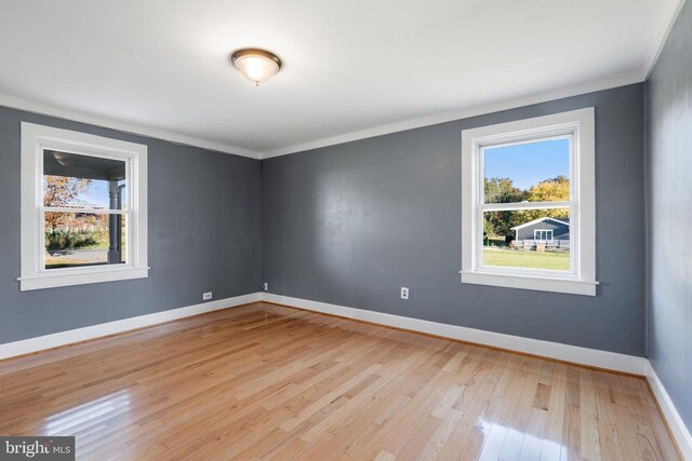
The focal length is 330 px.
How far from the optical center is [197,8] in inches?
74.0

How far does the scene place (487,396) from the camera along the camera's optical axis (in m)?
2.42

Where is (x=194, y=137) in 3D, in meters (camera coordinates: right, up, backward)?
(-2.12, 1.30, -4.57)

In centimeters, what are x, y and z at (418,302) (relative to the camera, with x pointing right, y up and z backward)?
(86, -86, -387)

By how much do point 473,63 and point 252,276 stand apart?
4.36 meters

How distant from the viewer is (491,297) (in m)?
3.39

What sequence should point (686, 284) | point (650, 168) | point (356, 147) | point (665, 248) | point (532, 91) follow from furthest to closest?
point (356, 147) > point (532, 91) > point (650, 168) > point (665, 248) > point (686, 284)

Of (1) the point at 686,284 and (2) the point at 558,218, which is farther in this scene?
(2) the point at 558,218

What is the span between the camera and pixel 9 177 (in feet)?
10.3

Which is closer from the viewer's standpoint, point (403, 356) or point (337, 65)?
point (337, 65)

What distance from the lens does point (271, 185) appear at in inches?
213

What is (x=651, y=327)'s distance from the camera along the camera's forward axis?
2.54m

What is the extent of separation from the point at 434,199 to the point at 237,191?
3.09m

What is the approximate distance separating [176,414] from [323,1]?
8.95ft

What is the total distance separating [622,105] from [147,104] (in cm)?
438

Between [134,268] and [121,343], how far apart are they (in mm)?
932

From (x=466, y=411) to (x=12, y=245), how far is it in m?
4.31

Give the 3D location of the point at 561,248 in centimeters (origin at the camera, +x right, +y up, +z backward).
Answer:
(206, -18, -313)

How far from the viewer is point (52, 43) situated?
7.25 feet

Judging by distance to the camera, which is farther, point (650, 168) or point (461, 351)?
point (461, 351)

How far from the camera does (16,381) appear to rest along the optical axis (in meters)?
2.66

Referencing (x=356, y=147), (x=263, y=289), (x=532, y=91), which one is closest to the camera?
(x=532, y=91)

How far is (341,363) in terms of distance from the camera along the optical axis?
3029 millimetres
